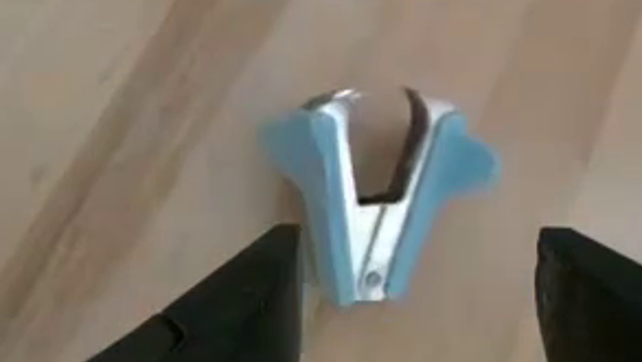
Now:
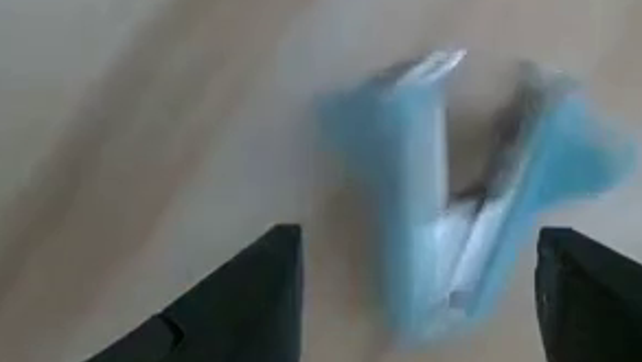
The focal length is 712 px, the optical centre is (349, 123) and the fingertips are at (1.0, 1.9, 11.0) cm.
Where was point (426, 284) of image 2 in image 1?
[348, 267]
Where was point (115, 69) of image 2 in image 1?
[105, 116]
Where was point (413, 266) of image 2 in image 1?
[334, 253]
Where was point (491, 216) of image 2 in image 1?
[393, 211]
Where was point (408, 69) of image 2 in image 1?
[329, 100]
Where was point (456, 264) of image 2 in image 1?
[371, 250]
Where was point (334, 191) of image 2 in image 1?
[278, 198]
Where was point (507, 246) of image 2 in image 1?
[411, 233]
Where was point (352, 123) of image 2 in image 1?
[291, 143]
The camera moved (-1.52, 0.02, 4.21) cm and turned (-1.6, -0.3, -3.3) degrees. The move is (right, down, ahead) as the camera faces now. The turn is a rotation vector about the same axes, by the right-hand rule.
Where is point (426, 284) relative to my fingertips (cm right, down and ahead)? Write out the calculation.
Same point in image 1: (348, 267)
Lens distortion: small
With the camera's turn undone = (348, 267) rotated by (1.6, 0.3, 3.3) degrees = (344, 246)
Disparity in x = 344 - 426 = -82 px
Pixels from centre = 344 - 349 = -5 px
Depth = (focal length × move right - pixels from centre × move ahead) / disparity = (712 × (-1.52) - (-5) × 4.21) / (-82) = (-1082.24 - (-21.05)) / (-82) = -1061.19 / (-82) = 12.9 cm
Right of the camera = (x - centre x) × depth / focal length = (426 - 349) × 12.9 / 712 = 1.4 cm
Down from the camera = (y - centre y) × depth / focal length = (284 - 123) × 12.9 / 712 = 2.9 cm
From the fingertips = (right, down, depth) - fingertips = (1.4, 2.9, 12.9) - (1.0, 1.9, 11.0) = (0.4, 1.0, 1.9) cm
Is that point where the fingertips would close? maybe
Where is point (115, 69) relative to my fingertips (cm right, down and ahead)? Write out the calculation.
Same point in image 1: (105, 116)
Lens distortion: small, but the parallax is too slight for a reliable depth
Depth ≈ 12.0 cm
Right of the camera = (x - centre x) × depth / focal length = (115 - 349) × 12.0 / 712 = -3.9 cm
Down from the camera = (y - centre y) × depth / focal length = (69 - 123) × 12.0 / 712 = -0.9 cm
From the fingertips = (right, down, depth) - fingertips = (-3.9, -0.9, 12.0) - (1.0, 1.9, 11.0) = (-4.9, -2.8, 1.0) cm
Is that point where the fingertips would close? no
